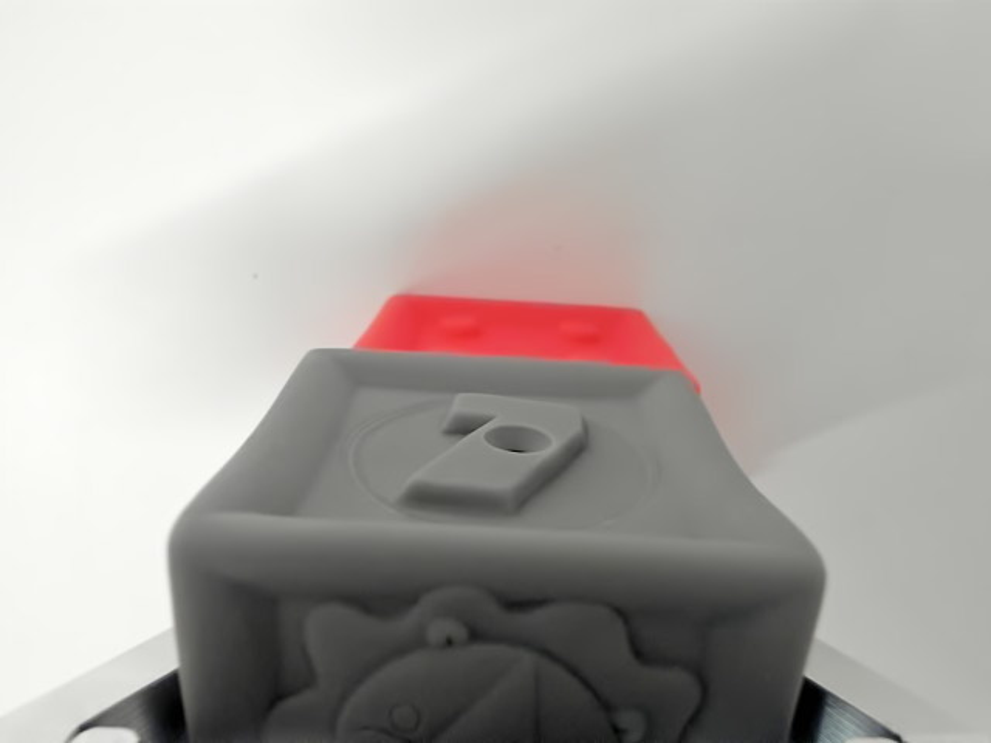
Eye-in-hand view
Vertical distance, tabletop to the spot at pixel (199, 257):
0.000 m
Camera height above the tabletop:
0.161 m
